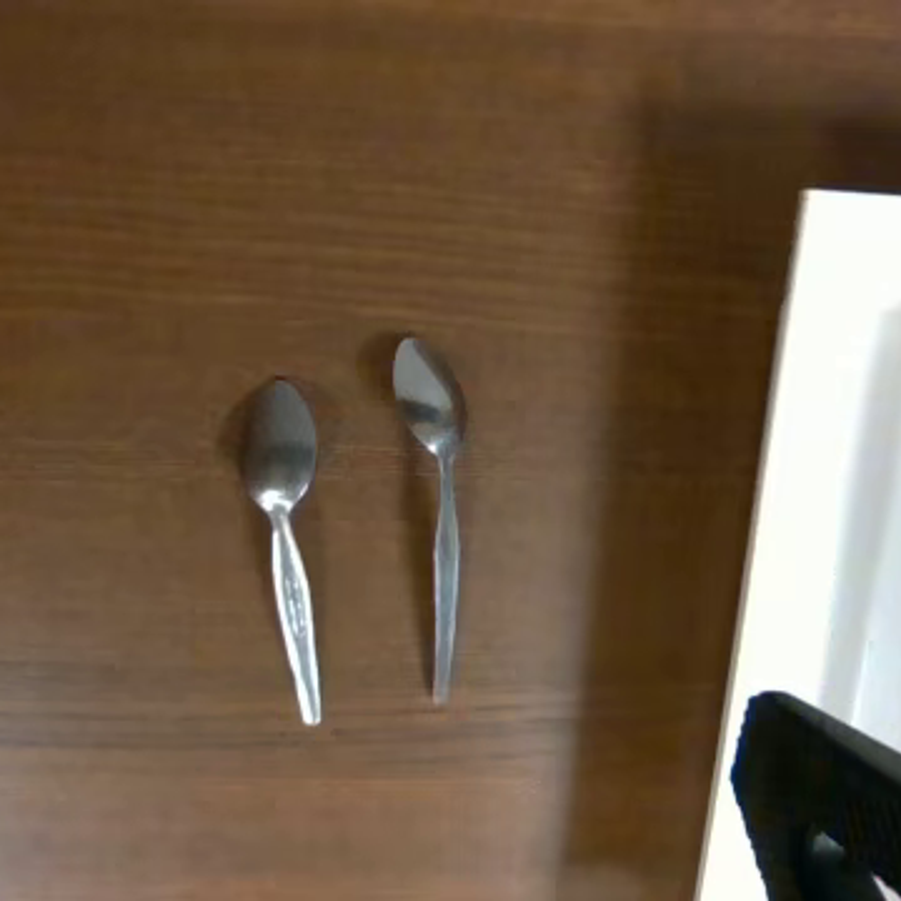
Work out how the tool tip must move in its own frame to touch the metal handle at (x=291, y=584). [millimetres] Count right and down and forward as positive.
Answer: (-24, 105, 179)
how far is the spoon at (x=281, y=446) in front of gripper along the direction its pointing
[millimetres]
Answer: 193
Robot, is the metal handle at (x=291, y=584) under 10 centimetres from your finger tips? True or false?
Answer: false
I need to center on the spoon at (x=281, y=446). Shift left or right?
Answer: left
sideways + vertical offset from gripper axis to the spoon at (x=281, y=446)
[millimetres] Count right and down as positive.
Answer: (-27, 55)
